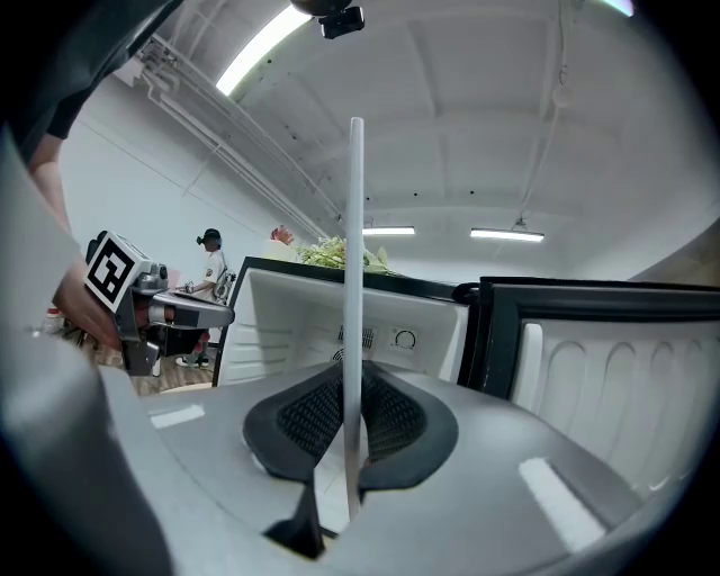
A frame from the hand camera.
range to the spot at (407, 197): 3.4 m
depth to the spot at (420, 267): 4.4 m
the spot at (317, 210) depth value: 3.8 m
camera depth of the spot at (281, 288): 0.3 m
